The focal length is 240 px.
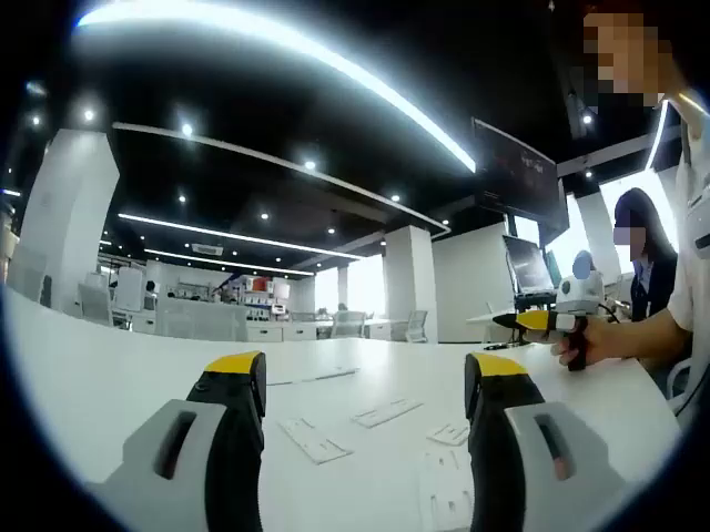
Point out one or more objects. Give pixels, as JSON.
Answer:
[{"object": "white tabletop", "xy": [111, 378]}]

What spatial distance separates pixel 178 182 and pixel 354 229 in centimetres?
379.1

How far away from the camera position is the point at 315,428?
21.6 centimetres

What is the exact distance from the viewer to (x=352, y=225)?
501.3 cm

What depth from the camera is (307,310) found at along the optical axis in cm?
561.5

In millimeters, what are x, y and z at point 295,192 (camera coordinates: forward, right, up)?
(3613, -1084, 1077)

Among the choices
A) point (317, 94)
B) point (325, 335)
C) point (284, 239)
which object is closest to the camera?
point (317, 94)

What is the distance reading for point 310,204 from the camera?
4.006m

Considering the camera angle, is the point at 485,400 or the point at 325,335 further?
the point at 325,335

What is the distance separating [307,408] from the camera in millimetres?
276

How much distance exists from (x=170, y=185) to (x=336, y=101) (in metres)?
3.056

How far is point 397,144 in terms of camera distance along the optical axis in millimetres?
2753

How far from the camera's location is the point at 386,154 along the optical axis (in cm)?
294.9

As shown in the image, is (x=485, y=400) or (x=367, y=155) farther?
(x=367, y=155)

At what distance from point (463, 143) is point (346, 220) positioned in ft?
9.331

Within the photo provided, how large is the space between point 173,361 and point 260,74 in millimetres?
2408

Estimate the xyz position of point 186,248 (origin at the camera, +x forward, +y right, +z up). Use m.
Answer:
(4.867, -4.574, 0.249)

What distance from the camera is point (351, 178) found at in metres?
3.433
